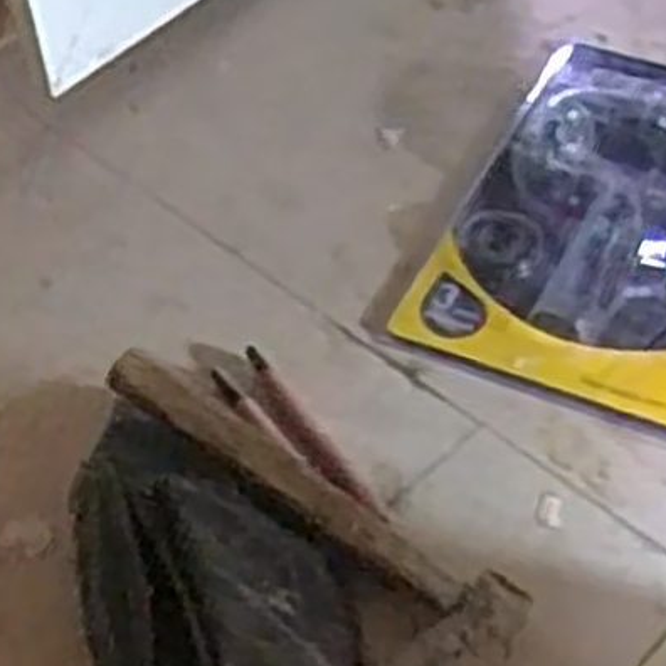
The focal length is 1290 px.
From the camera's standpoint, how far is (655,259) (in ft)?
3.233

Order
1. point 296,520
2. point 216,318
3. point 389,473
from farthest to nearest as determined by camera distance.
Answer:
point 216,318 > point 389,473 > point 296,520

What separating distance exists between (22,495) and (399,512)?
0.258 m

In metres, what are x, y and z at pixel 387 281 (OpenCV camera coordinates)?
(0.043, -0.040, 1.026)

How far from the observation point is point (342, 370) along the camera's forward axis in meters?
0.962

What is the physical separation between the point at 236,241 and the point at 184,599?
39.7cm

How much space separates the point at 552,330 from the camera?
3.167ft

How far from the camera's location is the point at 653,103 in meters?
1.104

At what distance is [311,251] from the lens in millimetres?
1041

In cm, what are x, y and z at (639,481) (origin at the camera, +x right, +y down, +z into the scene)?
(21.2, 10.3, 88.3)

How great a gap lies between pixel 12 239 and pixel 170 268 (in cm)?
13.5

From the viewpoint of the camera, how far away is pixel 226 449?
0.829m

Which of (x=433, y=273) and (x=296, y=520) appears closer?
(x=296, y=520)

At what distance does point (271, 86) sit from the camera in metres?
1.210

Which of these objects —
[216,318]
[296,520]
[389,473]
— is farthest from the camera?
[216,318]

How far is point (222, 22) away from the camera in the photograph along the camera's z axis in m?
1.279

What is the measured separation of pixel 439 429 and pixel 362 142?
0.331 metres

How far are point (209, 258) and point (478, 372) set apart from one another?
24.3cm

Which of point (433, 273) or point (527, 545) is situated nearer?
point (527, 545)

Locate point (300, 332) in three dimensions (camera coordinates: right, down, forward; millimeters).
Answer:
(-25, 0, 985)

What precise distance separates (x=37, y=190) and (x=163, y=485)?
40.0cm

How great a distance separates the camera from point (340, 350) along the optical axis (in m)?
0.974

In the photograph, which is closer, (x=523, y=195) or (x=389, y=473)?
(x=389, y=473)
